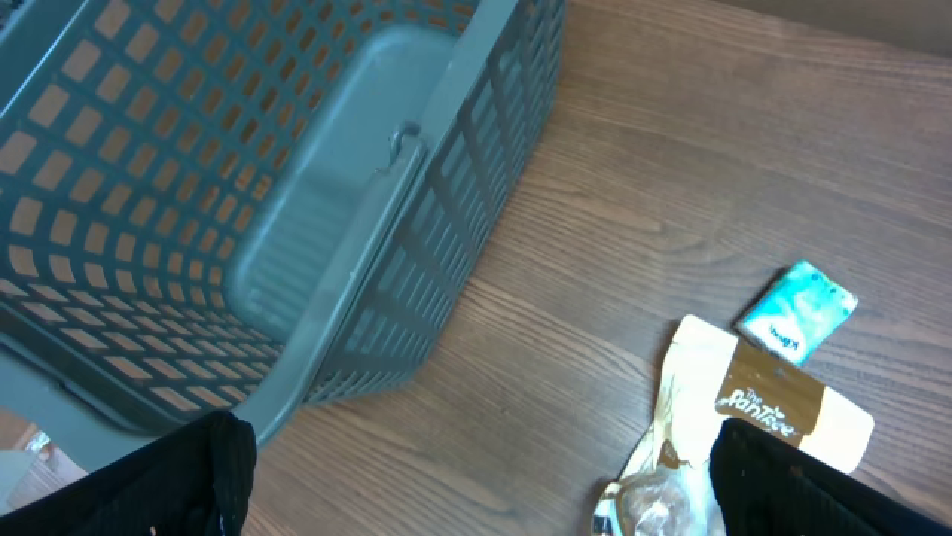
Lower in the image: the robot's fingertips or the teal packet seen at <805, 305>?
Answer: the robot's fingertips
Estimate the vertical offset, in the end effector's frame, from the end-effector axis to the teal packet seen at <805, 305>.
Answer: down by 120 millimetres
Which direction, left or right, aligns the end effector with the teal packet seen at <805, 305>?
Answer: right
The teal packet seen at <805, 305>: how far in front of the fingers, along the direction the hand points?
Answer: approx. 256 millimetres
